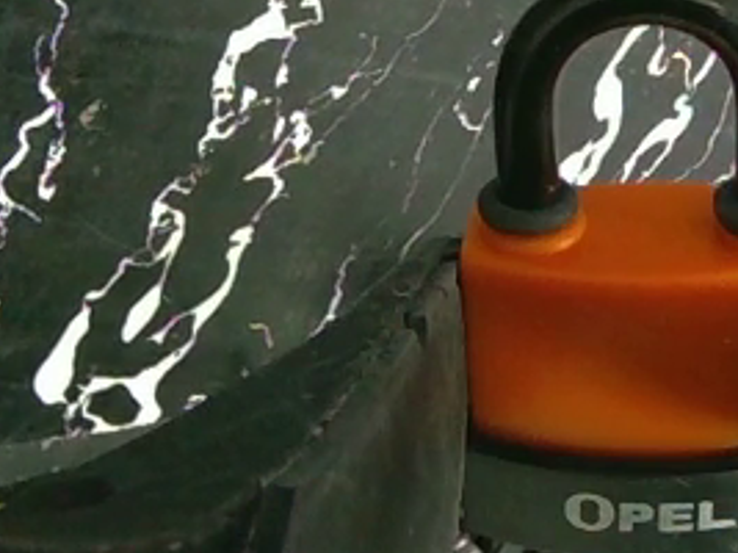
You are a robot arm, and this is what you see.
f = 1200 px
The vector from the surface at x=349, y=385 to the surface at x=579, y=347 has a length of 3.7 cm.
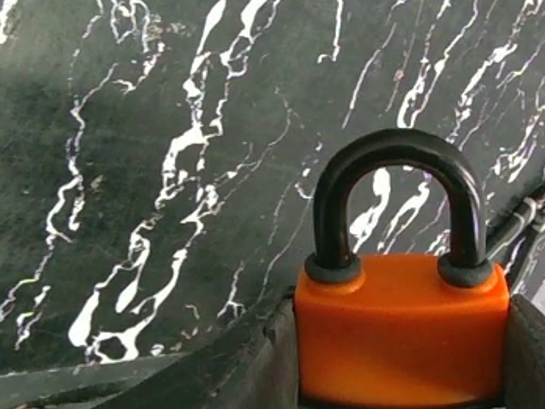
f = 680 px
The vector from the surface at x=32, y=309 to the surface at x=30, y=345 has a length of 1.7 cm.
